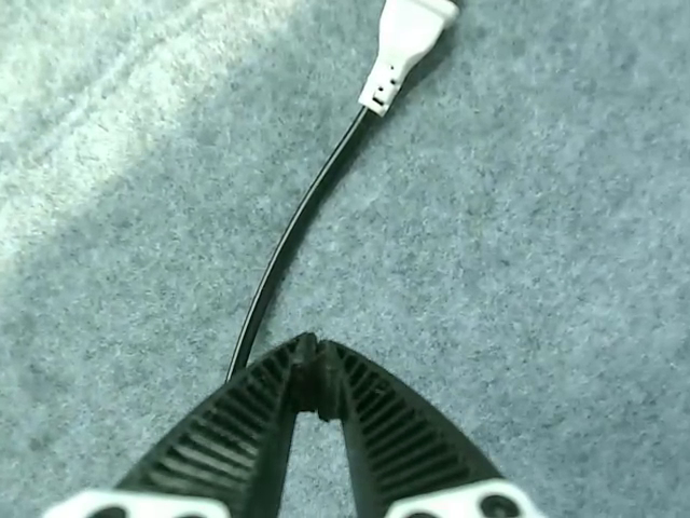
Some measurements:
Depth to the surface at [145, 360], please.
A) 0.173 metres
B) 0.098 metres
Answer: A) 0.173 metres
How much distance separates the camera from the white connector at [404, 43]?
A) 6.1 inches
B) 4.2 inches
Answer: A) 6.1 inches
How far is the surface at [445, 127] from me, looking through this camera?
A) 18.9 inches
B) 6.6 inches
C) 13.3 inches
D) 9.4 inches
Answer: B) 6.6 inches
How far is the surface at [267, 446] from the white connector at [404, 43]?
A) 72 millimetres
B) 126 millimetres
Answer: B) 126 millimetres
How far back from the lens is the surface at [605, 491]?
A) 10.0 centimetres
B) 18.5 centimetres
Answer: B) 18.5 centimetres
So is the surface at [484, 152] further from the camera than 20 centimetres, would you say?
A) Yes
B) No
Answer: B) No
